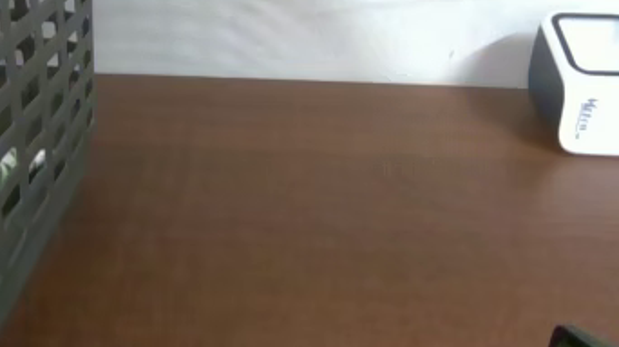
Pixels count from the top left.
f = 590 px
The surface at 113,40 closer than the surface at 598,223? Write 1 for yes and 0 for no. -> 0
How much distance separates the camera from the surface at 236,320, in centimeters? -> 34.2 centimetres
Is the surface at 160,47 nearer than 150 centimetres to the camera or not? Write 1 for yes and 0 for no. -> 1
I want to know how far the surface at 252,306 is from the camera. I need it in centimeters. -> 35.1 centimetres
the camera and the surface at 232,299 less than 50 centimetres apart? Write 1 for yes and 0 for no. -> 1
Can you estimate how far the surface at 113,40 is from the surface at 232,299, in centimeters? -> 38.4 centimetres
